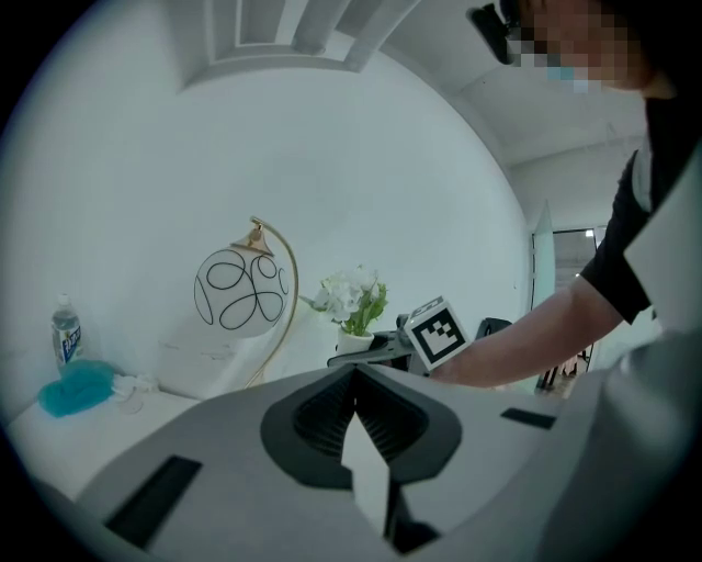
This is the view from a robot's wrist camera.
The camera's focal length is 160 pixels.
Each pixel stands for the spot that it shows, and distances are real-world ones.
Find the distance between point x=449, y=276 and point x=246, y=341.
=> 0.702m
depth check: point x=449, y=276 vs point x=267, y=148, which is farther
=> point x=449, y=276
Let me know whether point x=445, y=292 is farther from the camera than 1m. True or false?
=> false
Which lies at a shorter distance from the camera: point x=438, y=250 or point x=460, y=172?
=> point x=438, y=250
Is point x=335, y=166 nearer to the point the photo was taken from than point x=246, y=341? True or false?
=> false
